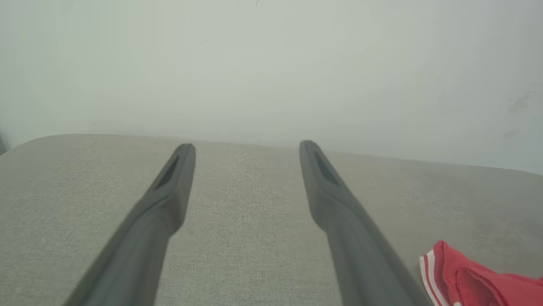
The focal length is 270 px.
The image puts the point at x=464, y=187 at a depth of 47 centimetres.
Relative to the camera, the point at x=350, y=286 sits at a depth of 7 centimetres.
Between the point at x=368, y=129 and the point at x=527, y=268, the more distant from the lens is the point at x=368, y=129.
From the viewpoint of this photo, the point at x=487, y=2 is 59 centimetres away.
